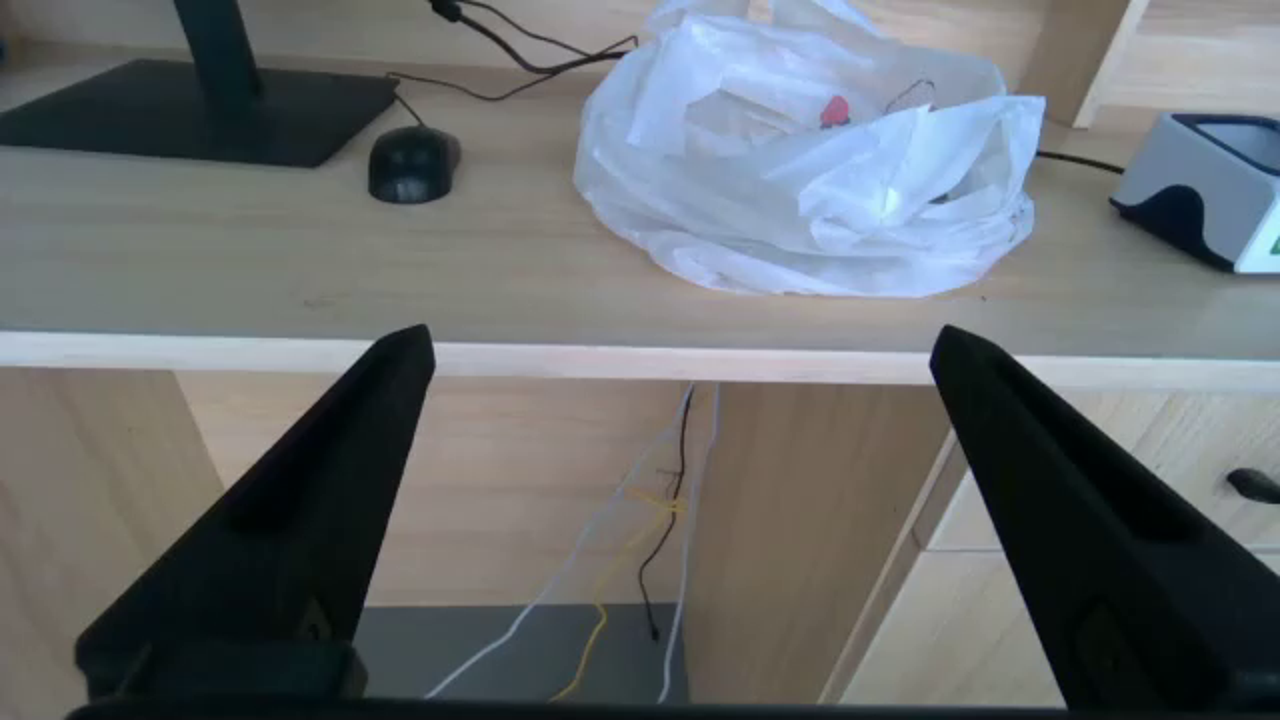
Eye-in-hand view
quick check: the black mouse at <413, 165> or the crumpled white shopping bag at <811, 151> closer to cam?
the crumpled white shopping bag

Exceeds 2.3 centimeters in width: the black mouse at <413, 165>?
yes

Roughly how far is the crumpled white shopping bag at <811, 151> from the white barcode scanner at <1211, 185> in the actual scene?
approx. 29.5 centimeters

